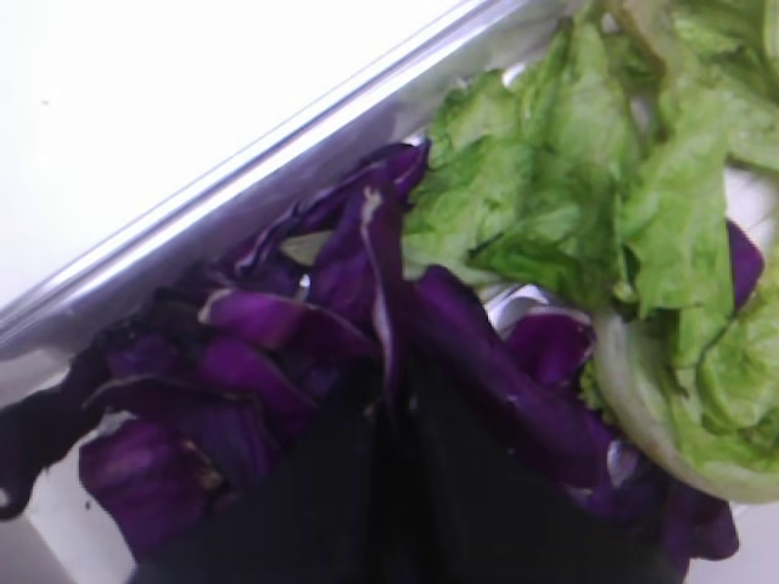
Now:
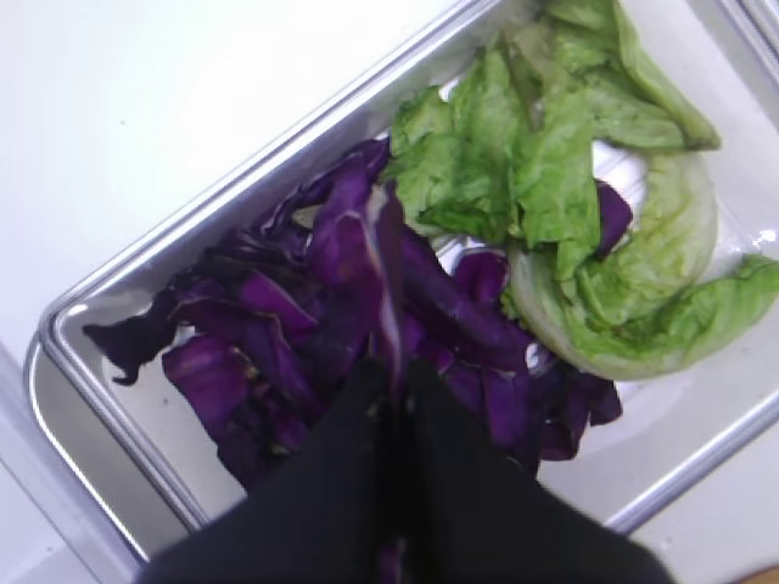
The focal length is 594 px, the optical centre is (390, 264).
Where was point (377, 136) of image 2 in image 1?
[410, 139]
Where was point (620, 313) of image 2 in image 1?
[751, 409]
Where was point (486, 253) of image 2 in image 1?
[561, 315]
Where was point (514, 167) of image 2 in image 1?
[623, 194]
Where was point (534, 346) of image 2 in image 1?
[617, 443]
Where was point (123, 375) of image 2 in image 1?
[5, 502]
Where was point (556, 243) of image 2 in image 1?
[678, 311]
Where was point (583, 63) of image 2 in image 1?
[706, 49]
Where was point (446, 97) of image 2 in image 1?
[511, 87]
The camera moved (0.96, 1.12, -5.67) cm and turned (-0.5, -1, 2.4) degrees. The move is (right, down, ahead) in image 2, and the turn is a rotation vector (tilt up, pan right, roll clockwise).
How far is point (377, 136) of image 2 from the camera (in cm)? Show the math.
Match in image 1: (410, 139)
Lens distortion: small
Corrected for the turn = (410, 139) rotated by (0.5, 1, -2.4) degrees = (415, 133)
Shift in x = 415 - 377 = 38 px
Pixels from centre = 415 - 390 = 25 px
Depth = (focal length * move right - pixels from centre * move ahead) / shift = (594 * 0.96 - 25 * (-5.67)) / 38 = (570.24 - (-141.75)) / 38 = 711.99 / 38 = 18.7 cm
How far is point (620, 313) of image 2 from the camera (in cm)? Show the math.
Match in image 1: (751, 409)
Lens distortion: small
Corrected for the turn = (751, 409) rotated by (0.5, 1, -2.4) degrees = (770, 389)
Shift in x = 770 - 620 = 150 px
Pixels from centre = 770 - 390 = 380 px
Depth = (focal length * move right - pixels from centre * move ahead) / shift = (594 * 0.96 - 380 * (-5.67)) / 150 = (570.24 - (-2154.6)) / 150 = 2724.84 / 150 = 18.2 cm
